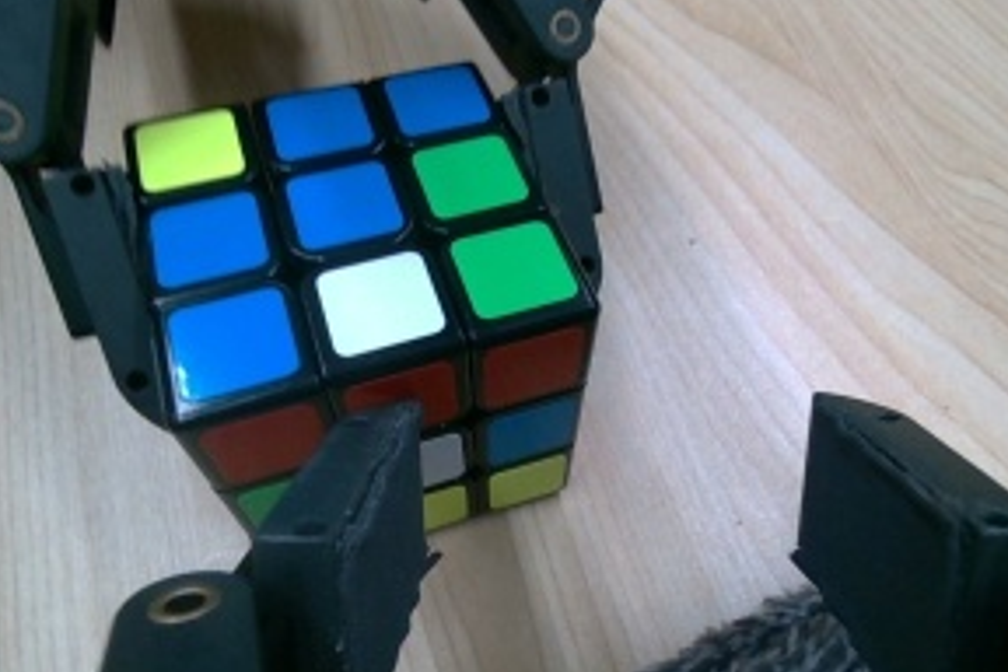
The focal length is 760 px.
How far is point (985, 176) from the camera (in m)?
0.204
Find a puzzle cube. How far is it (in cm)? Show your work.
Pixel: (365, 281)
Opposite edges: (159, 348), (578, 270)
Apparent span = sqrt((578 - 159)^2 + (348 - 270)^2) = 426 px
Real span ≈ 4.7 cm
Depth = focal length * real span / apparent span = 760 * 4.7 / 426 = 8.4 cm
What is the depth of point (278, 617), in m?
0.063
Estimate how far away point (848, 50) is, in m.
0.227
